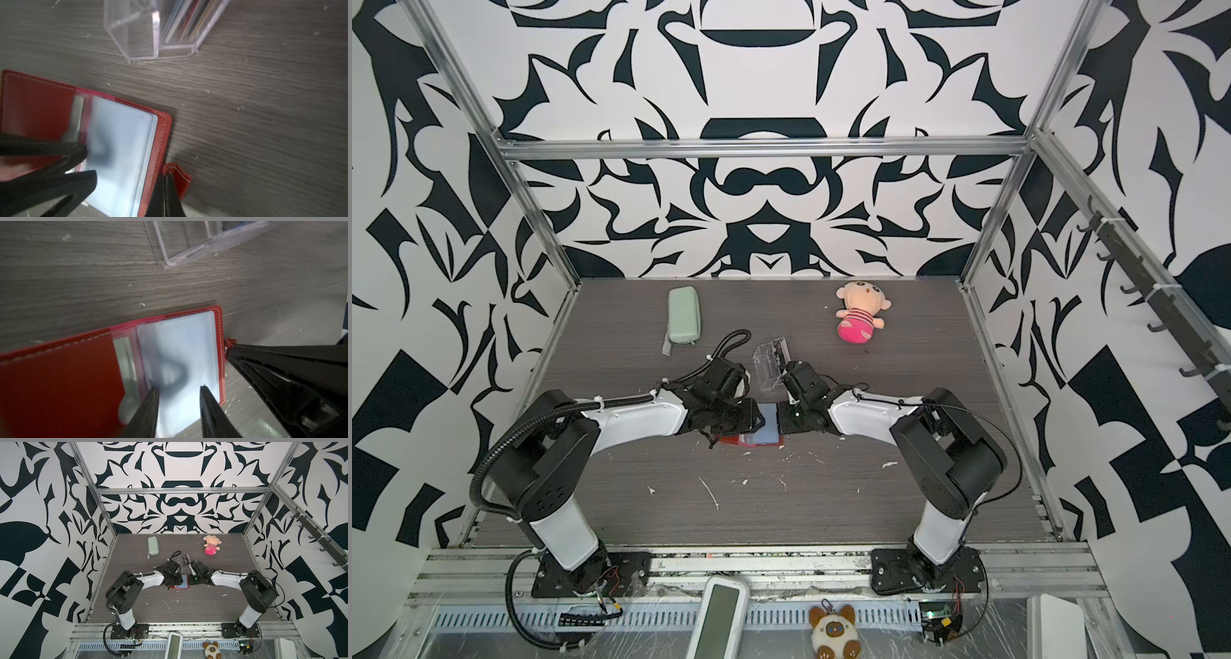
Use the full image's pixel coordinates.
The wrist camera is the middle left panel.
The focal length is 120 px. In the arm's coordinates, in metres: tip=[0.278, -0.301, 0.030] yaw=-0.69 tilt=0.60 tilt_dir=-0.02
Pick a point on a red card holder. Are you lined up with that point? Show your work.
Red card holder: pixel (56, 381)
Going straight down, the gripper lands at: (171, 391)
Gap right in the picture ~ -0.072 m
Gap up in the picture ~ 0.024 m
Picture right, in the arm's axes = (cos(yaw), sin(yaw)) = (cos(-0.69), sin(-0.69)) = (0.771, -0.637)
Picture up, in the arm's axes = (-sin(yaw), cos(yaw)) = (0.637, 0.771)
Move = gap right * picture right + gap up * picture up = -0.072 * (0.771, -0.637) + 0.024 * (0.637, 0.771) = (-0.040, 0.064) m
Target = tip + move = (0.278, -0.301) + (-0.040, 0.064) = (0.238, -0.237) m
Length of the move = sqrt((-0.040)**2 + 0.064**2) = 0.075 m
Lined up (within 0.02 m)? 0.075 >= 0.02, so no
